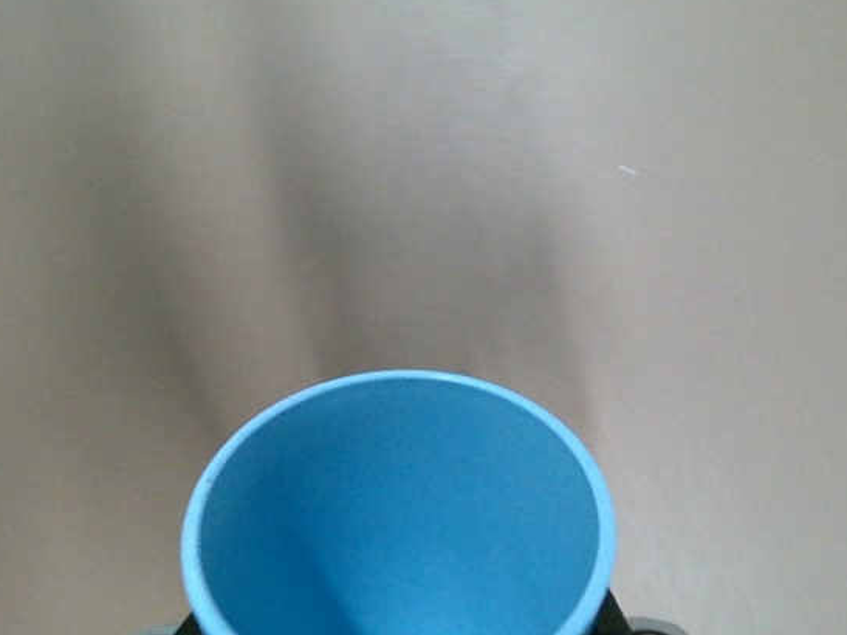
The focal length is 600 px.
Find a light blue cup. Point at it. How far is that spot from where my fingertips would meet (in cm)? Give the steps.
Where the fingertips would meet: pixel (413, 572), depth ≈ 16.4 cm
Light blue cup: pixel (398, 538), depth ≈ 15.7 cm
Ahead = object depth − fingertip depth = 15.7 − 16.4 = -0.7 cm
Right of the fingertips ≈ -0.3 cm
Down from the fingertips ≈ -1.1 cm
Total distance = √(ahead² + right² + down²) = √((-0.7)² + (-0.3)² + (-1.1)²) = 1.3 cm
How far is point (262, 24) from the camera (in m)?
0.290
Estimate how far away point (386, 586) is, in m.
0.162
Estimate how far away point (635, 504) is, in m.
0.247
